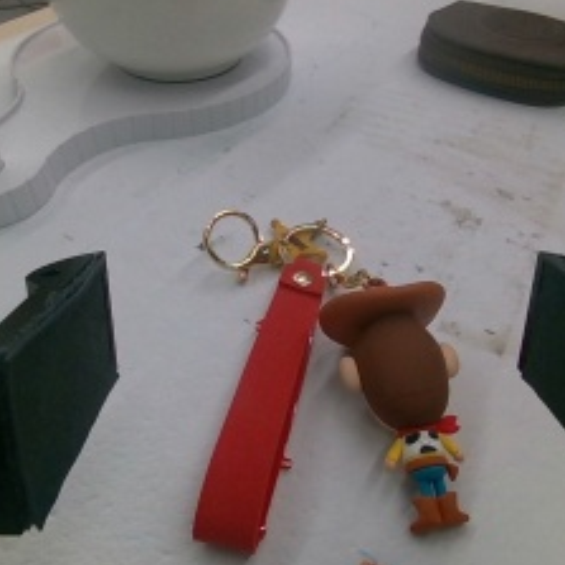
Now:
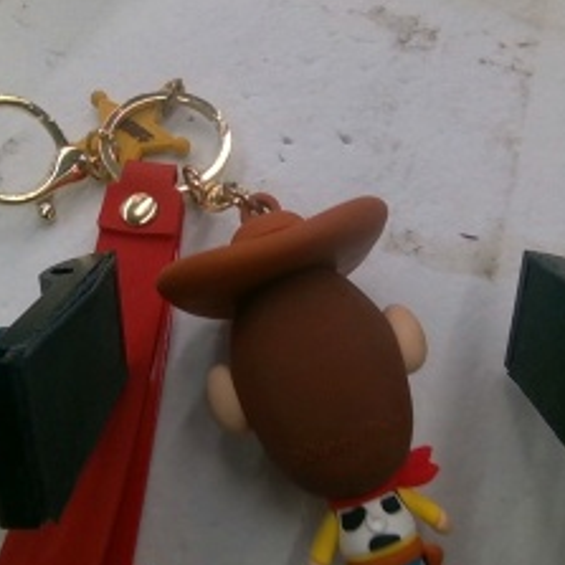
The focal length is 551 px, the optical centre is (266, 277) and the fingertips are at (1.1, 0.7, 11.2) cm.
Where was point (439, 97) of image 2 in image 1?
[479, 255]
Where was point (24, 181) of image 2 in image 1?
[233, 257]
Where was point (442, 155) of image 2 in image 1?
[478, 287]
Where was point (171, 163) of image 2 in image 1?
[316, 262]
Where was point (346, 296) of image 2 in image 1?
[419, 330]
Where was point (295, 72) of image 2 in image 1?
[392, 228]
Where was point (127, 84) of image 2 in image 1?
[292, 218]
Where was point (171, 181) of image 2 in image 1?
[319, 270]
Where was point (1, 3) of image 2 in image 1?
[217, 163]
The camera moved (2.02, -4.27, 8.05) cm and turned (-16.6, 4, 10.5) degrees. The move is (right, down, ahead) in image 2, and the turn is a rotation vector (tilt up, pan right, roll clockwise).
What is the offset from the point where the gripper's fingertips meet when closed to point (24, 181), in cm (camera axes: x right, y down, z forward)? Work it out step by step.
Same point in image 1: (233, 257)
Lens distortion: small
With the camera's turn undone = (233, 257) rotated by (16.6, -4, -10.5) degrees = (173, 102)
Shift in x = 173 − 24 = 149 px
Pixels from centre = 173 − 266 = -93 px
Depth = (focal length × move right − pixels from centre × move ahead) ÷ shift = (551 × 2.02 − (-93) × 8.05) ÷ 149 = (1113.02 − (-748.65)) ÷ 149 = 1861.67 ÷ 149 = 12.5 cm
Right of the camera = (x − centre x) × depth ÷ focal length = (24 − 266) × 12.5 ÷ 551 = -5.5 cm
Down from the camera = (y − centre y) × depth ÷ focal length = (181 − 277) × 12.5 ÷ 551 = -2.2 cm
From the fingertips = (right, down, depth) − fingertips = (-5.5, -2.2, 12.5) − (1.1, 0.7, 11.2) = (-6.6, -2.9, 1.3) cm
Between the fingers? no
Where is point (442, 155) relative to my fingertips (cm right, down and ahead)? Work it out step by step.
Same point in image 1: (478, 287)
Lens distortion: small
With the camera's turn undone = (478, 287) rotated by (16.6, -4, -10.5) degrees = (427, 89)
Shift in y = 89 − 155 = -66 px
Pixels from centre = 89 − 277 = -188 px
Depth = (focal length × move down − pixels from centre × move ahead) ÷ shift = (551 × (-4.27) − (-188) × 8.05) ÷ (-66) = (-2352.77 − (-1513.4)) ÷ (-66) = -839.37 ÷ (-66) = 12.7 cm
Right of the camera = (x − centre x) × depth ÷ focal length = (442 − 266) × 12.7 ÷ 551 = 4.1 cm
Down from the camera = (y − centre y) × depth ÷ focal length = (155 − 277) × 12.7 ÷ 551 = -2.8 cm
From the fingertips = (right, down, depth) − fingertips = (4.1, -2.8, 12.7) − (1.1, 0.7, 11.2) = (3.0, -3.5, 1.5) cm
Between the fingers? no
